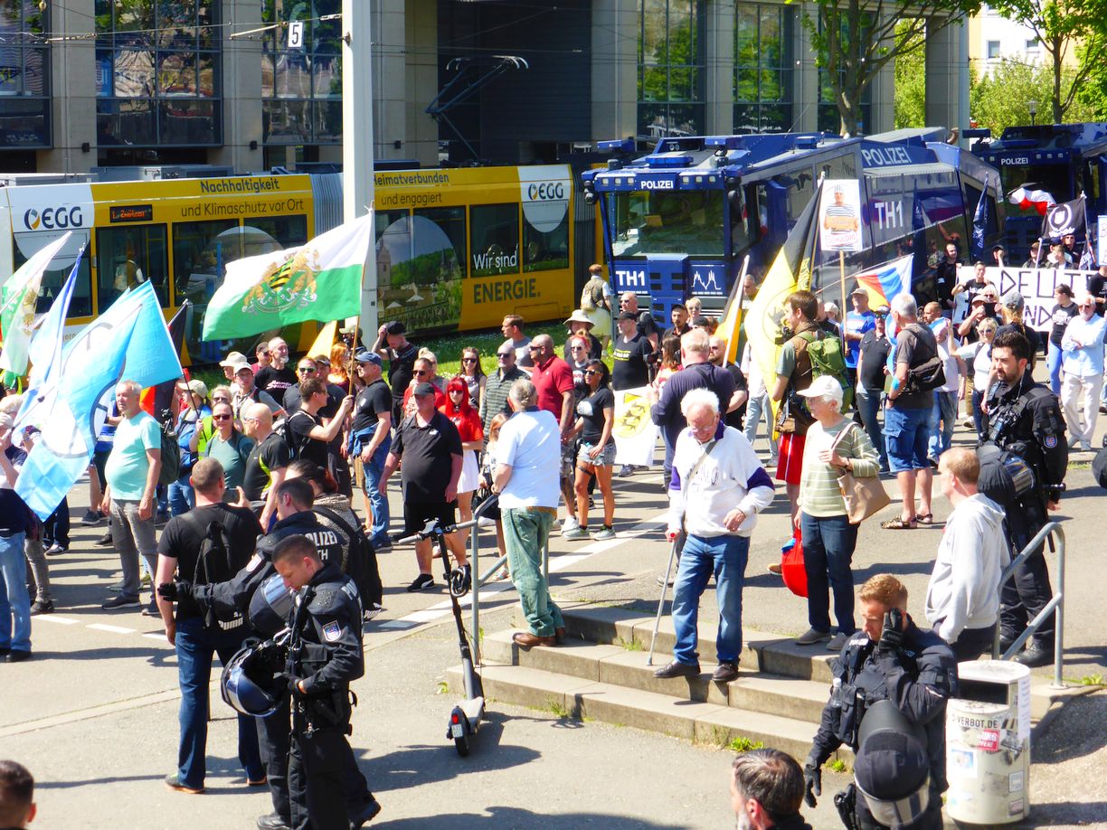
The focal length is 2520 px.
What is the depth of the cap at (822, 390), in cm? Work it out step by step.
Opposite edges: (796, 393), (842, 403)
True size ≈ 27.5 cm
Apparent size = √((842 − 796)² + (403 − 393)²) = 47 px
Distance from the camera = focal length × true size / apparent size = 2520 × 27.5 / 47 = 1474.5 cm
